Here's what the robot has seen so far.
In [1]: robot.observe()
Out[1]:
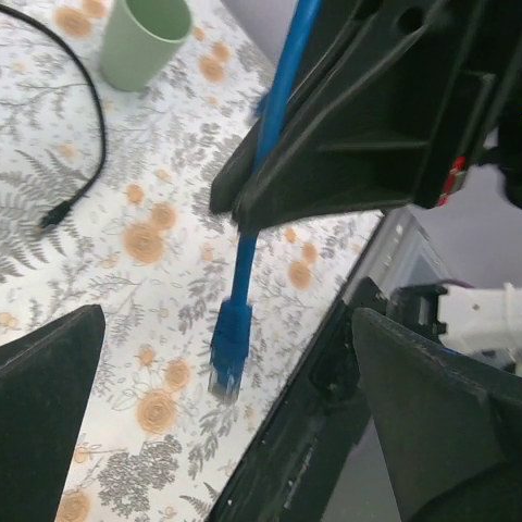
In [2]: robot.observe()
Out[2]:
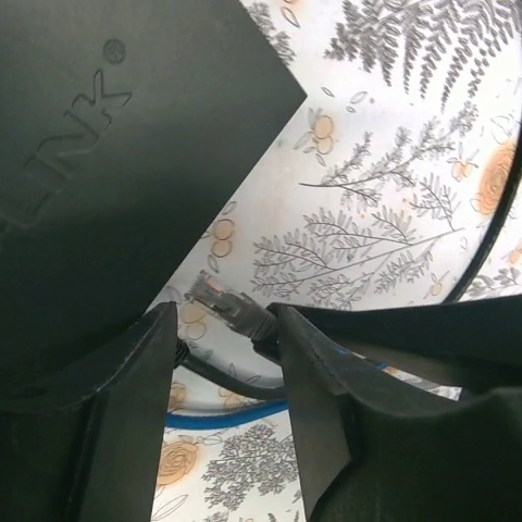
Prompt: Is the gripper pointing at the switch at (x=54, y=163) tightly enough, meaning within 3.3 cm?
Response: no

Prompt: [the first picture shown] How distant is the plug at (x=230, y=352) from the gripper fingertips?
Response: Around 1.6 cm to the plug at (x=230, y=352).

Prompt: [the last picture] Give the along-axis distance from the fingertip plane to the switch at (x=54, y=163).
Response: That'd be 0.6 cm.

